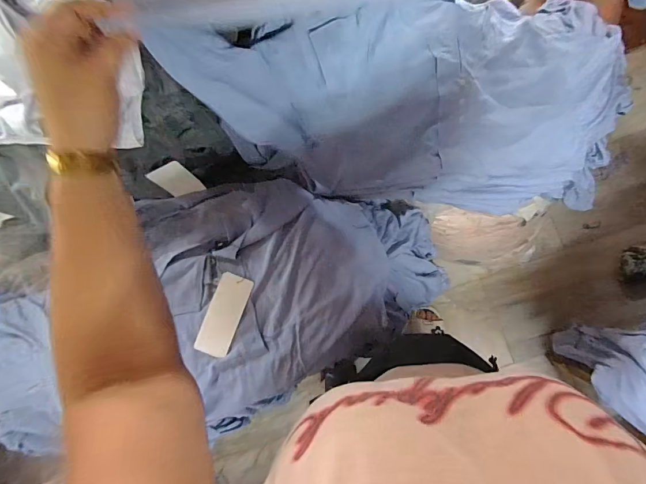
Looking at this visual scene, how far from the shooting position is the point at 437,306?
4.005ft

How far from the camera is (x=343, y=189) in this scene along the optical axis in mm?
633

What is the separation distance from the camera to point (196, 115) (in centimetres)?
54.4

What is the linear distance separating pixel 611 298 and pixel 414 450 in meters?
1.29

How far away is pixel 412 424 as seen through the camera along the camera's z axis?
0.824 ft

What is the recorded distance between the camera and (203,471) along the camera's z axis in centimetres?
27.7

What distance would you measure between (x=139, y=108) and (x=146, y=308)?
27.3 centimetres

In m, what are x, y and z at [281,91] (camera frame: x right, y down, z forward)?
(-0.058, -0.224, 0.552)

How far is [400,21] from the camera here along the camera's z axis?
573mm

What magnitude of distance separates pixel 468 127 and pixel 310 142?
278 mm

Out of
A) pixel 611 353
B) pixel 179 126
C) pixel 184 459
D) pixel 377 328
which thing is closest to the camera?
pixel 184 459

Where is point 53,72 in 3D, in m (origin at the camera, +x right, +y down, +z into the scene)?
(-0.188, -0.120, 0.282)

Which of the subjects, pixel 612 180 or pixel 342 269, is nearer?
pixel 342 269

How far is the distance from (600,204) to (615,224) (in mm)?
85

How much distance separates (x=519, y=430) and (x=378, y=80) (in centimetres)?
52.3

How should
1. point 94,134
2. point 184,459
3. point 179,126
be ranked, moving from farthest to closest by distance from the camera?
point 179,126 > point 94,134 > point 184,459

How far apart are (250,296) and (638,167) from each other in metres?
1.40

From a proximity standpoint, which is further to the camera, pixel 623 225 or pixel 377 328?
pixel 623 225

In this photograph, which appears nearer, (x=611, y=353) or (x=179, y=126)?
(x=179, y=126)

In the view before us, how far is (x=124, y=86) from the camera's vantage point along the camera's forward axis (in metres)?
0.45

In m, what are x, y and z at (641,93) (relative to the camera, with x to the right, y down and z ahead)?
(1.207, -0.566, 1.243)

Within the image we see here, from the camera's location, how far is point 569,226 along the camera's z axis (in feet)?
3.92

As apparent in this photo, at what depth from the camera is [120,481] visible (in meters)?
0.23
